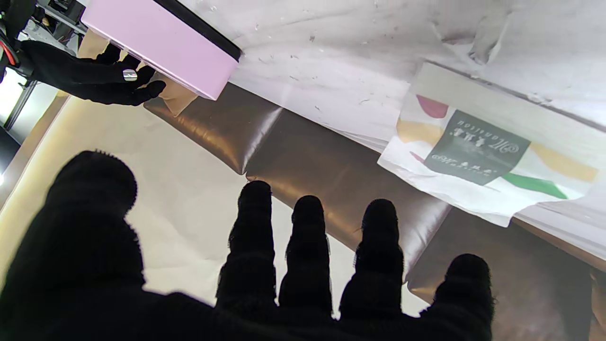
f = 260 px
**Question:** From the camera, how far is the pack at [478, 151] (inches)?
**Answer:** 6.1 in.

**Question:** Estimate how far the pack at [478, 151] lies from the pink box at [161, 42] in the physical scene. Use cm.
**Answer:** 32.1 cm.

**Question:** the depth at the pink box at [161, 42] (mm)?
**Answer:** 285 mm.

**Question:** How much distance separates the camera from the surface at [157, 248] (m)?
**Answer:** 0.587 m.

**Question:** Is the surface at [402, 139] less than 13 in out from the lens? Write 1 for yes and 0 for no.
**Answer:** 1

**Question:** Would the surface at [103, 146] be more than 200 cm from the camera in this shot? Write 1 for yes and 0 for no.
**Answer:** 0

